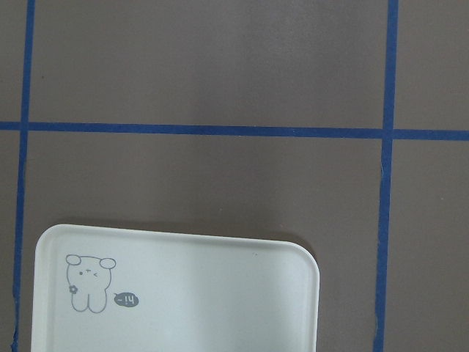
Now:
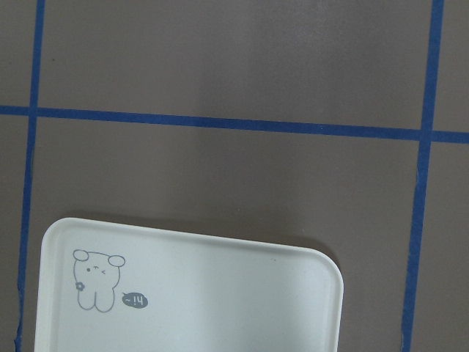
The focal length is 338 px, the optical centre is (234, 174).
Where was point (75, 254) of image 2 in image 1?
[67, 258]
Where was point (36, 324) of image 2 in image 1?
[32, 328]
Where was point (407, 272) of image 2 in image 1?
[378, 259]
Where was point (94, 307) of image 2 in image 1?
[87, 309]
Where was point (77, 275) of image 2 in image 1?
[70, 279]
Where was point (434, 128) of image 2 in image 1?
[394, 127]
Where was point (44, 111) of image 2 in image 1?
[35, 125]
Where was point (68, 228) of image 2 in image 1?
[60, 234]
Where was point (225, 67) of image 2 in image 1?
[203, 78]
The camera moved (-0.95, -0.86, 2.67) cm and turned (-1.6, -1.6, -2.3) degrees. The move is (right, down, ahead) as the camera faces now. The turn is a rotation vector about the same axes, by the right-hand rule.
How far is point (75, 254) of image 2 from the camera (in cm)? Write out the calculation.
Same point in image 1: (67, 258)
Lens distortion: small
With the camera's turn undone = (67, 258) rotated by (1.6, 1.6, 2.3) degrees = (77, 241)
Parallax in y = 241 - 254 = -13 px
Pixels from centre = 241 - 174 = 67 px
Depth = (focal length * move down - pixels from centre * move ahead) / parallax = (338 * (-0.86) - 67 * 2.67) / (-13) = (-290.68 - 178.89) / (-13) = -469.57 / (-13) = 36.1 cm
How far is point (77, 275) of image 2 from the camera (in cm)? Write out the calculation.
Same point in image 1: (70, 279)
Lens distortion: small
With the camera's turn undone = (70, 279) rotated by (1.6, 1.6, 2.3) degrees = (79, 261)
Parallax in y = 261 - 275 = -14 px
Pixels from centre = 261 - 174 = 87 px
Depth = (focal length * move down - pixels from centre * move ahead) / parallax = (338 * (-0.86) - 87 * 2.67) / (-14) = (-290.68 - 232.29) / (-14) = -522.97 / (-14) = 37.4 cm
